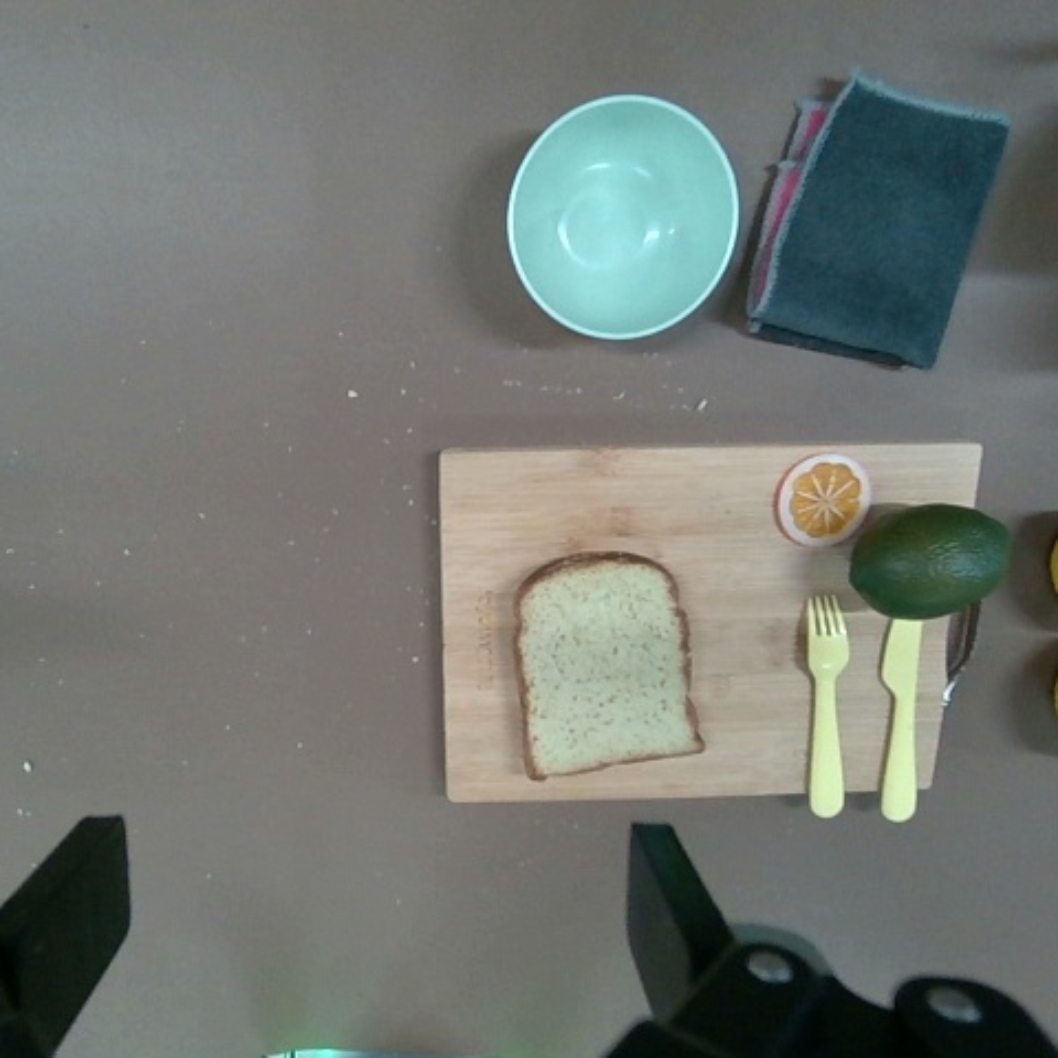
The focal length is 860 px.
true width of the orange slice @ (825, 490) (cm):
6
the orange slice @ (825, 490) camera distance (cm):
51
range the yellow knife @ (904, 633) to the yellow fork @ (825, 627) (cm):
6
